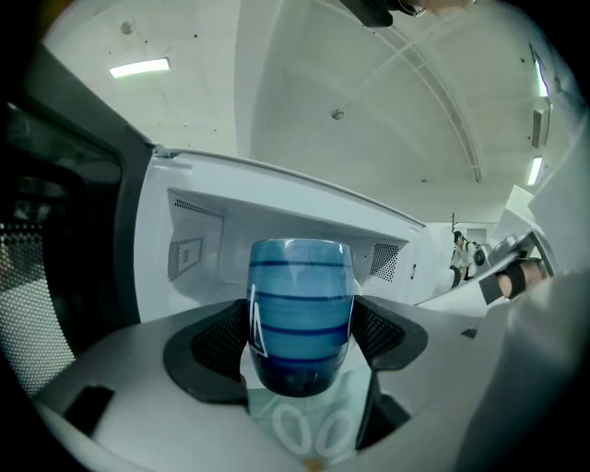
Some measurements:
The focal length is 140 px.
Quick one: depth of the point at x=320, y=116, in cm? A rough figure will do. 233
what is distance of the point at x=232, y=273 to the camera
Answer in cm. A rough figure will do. 34
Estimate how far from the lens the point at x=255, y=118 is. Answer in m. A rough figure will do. 1.45
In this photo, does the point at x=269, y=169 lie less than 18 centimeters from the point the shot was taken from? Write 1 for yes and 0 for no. 1
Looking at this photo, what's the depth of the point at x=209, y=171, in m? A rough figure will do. 0.09
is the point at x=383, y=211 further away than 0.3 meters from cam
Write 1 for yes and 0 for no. 0
